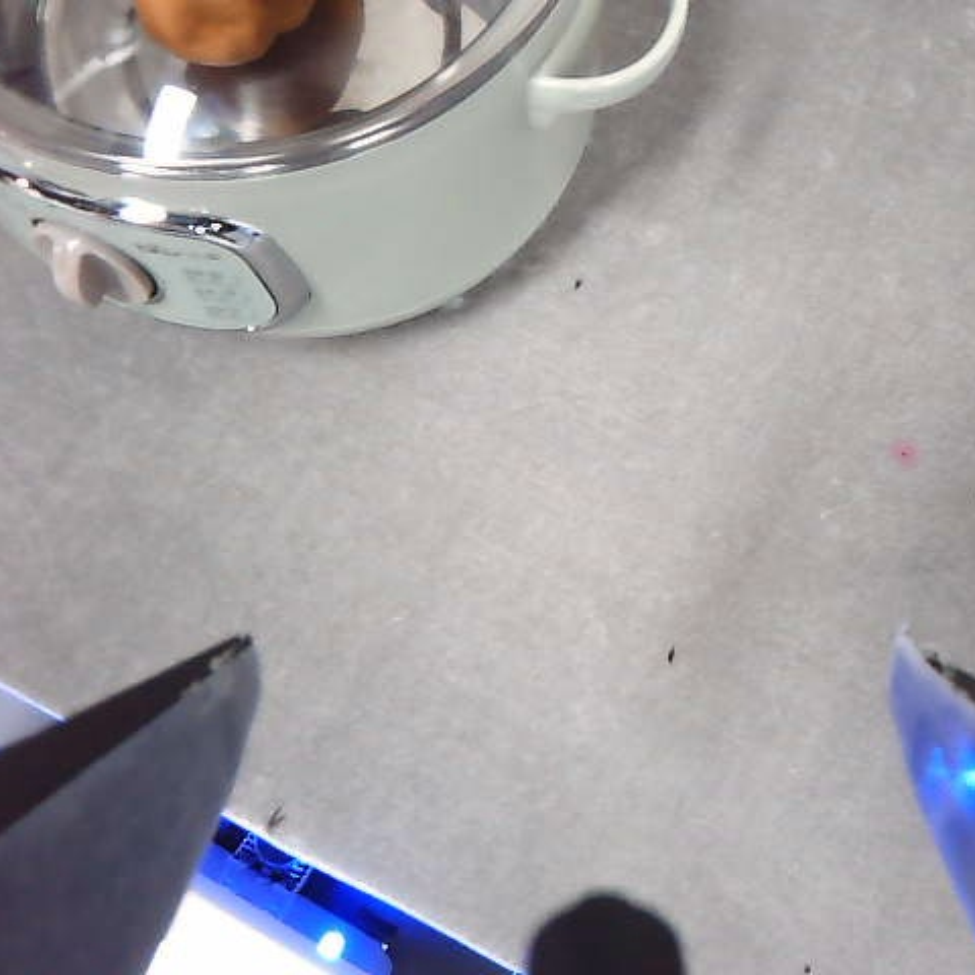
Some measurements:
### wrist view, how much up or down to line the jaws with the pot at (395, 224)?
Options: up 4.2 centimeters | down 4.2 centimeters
up 4.2 centimeters

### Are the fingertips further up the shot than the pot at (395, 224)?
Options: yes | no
no

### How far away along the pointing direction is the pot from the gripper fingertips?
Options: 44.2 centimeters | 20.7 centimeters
20.7 centimeters

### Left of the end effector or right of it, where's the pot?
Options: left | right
left

